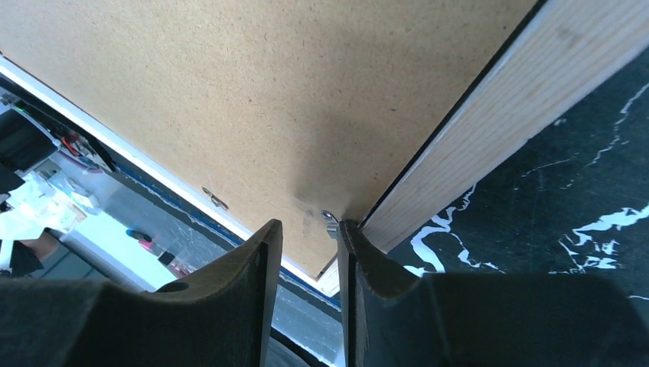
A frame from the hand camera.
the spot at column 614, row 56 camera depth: 2.6 in
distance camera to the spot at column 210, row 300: 2.4 in
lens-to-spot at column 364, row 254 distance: 3.8 in
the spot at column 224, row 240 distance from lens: 14.4 in
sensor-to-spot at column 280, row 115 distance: 5.3 in
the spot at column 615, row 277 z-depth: 4.4 in
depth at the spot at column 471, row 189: 4.6 in
